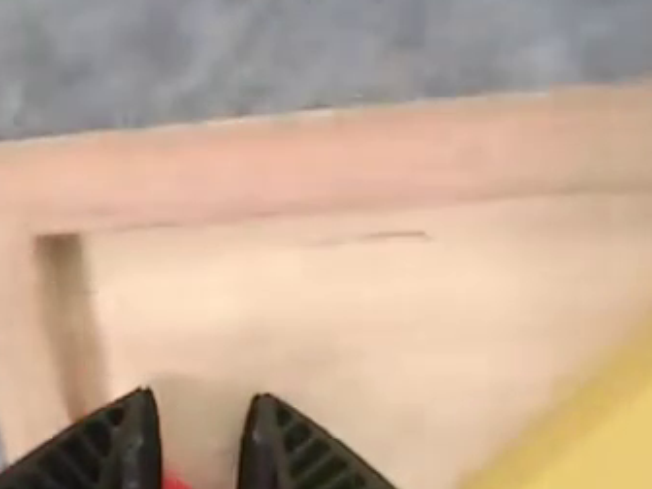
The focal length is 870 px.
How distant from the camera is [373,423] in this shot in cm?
12.8

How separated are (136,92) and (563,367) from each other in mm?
69

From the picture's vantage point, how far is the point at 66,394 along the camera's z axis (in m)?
0.116

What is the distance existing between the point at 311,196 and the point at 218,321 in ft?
0.079

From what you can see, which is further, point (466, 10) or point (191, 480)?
point (191, 480)

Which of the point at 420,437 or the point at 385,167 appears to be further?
the point at 420,437

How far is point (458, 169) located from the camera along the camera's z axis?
10.7cm

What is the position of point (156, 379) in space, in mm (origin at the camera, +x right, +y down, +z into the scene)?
(-24, 19, 122)

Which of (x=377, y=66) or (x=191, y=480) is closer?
(x=377, y=66)

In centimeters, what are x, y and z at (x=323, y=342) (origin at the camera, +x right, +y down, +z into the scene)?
(0.0, 1.4, 12.2)

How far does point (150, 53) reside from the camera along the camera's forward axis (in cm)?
10.3

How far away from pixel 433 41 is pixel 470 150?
13mm

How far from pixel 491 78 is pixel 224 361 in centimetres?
5.1

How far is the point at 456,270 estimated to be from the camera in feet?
0.390

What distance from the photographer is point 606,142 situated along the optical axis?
107 mm

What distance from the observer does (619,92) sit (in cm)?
10.7

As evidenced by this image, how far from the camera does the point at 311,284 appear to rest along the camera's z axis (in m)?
0.118

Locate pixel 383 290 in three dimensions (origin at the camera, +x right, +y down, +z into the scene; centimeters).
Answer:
(0.8, 0.6, 11.9)

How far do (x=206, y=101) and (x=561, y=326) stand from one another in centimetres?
5.7

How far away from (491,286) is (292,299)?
2.7cm

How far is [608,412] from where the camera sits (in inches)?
4.76
